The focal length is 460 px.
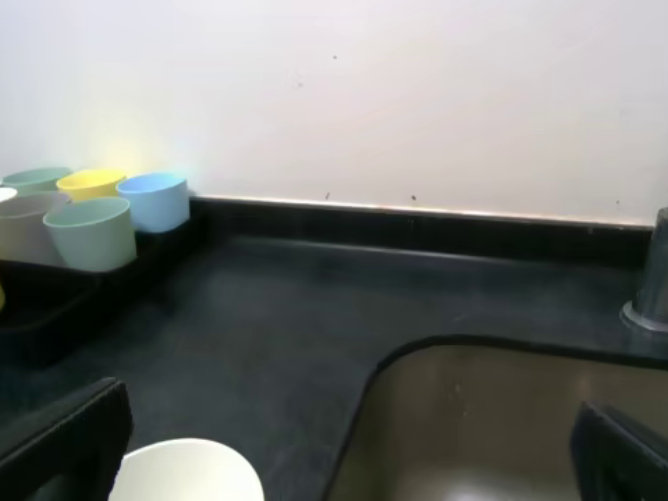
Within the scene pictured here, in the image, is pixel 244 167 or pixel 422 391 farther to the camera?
pixel 244 167

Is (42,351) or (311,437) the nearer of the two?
(311,437)

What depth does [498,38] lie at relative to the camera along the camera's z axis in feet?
1.405

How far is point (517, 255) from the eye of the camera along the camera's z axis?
492mm

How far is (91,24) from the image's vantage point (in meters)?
0.534

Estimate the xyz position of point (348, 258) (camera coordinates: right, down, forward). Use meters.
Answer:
(0.017, 0.009, 0.519)

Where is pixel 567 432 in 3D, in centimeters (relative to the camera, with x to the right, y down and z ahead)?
(15.7, 12.2, 29.6)

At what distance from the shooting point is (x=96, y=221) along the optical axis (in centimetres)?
44.2

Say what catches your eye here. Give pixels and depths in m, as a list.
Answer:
- sink [465,354]: 0.370 m

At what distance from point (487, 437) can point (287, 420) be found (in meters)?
0.136

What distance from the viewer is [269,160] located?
55.0 cm

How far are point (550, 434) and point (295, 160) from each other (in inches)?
15.19

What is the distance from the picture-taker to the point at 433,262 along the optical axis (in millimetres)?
499

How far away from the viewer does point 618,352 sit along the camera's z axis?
35.5 centimetres

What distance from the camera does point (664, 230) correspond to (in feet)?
1.152

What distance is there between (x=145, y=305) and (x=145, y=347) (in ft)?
0.226

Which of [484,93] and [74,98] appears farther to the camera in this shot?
[74,98]

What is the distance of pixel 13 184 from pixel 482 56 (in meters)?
0.550
